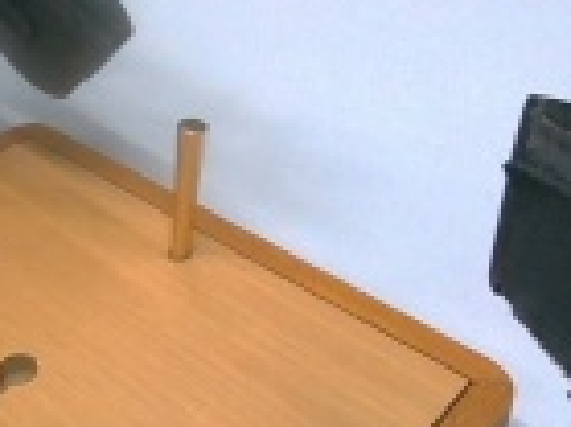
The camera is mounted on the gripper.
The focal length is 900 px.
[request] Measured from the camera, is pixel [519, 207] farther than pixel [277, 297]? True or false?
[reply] False
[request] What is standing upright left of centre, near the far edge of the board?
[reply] A thin, shiny peg
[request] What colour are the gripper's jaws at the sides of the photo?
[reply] The gripper's jaws are black or very dark grey.
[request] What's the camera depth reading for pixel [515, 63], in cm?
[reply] 39.6
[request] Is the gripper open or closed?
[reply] The gripper is open.
